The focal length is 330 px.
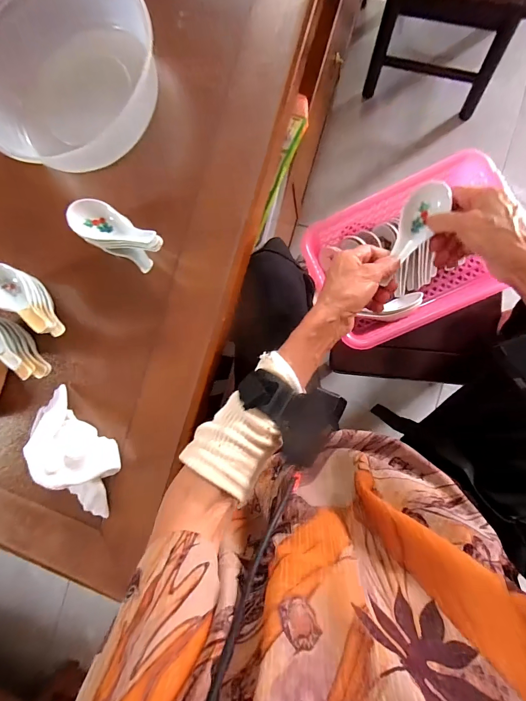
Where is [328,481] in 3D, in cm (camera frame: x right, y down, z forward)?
(7.1, 14.3, 36.1)

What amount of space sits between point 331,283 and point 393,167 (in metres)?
0.714

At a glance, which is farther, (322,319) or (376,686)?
(322,319)

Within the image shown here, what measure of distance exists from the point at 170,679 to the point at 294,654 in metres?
0.068

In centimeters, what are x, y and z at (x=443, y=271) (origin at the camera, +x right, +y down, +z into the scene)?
(30.9, -13.5, 56.7)

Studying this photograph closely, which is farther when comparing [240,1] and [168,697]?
[240,1]

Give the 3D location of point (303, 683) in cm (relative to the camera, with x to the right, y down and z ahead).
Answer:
(2.2, 18.2, 18.1)

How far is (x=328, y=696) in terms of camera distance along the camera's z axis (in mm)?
179

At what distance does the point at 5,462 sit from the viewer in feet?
1.426

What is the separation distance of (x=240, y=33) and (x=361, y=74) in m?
0.621

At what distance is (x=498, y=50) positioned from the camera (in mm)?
665

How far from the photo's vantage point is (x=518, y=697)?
0.578 ft

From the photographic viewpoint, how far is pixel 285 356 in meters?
0.315

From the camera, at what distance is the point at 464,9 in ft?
1.996

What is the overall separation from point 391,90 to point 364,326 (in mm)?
695

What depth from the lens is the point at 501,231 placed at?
0.977ft

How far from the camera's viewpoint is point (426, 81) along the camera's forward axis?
2.710 ft

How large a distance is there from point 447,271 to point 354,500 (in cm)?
42.8

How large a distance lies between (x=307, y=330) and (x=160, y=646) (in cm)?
25.0

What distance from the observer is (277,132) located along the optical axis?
410 mm

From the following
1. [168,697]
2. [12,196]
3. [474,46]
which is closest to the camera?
[168,697]

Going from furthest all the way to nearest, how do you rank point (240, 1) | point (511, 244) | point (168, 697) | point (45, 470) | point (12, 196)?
point (12, 196) > point (240, 1) > point (45, 470) > point (511, 244) > point (168, 697)

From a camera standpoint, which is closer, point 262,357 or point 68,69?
point 262,357
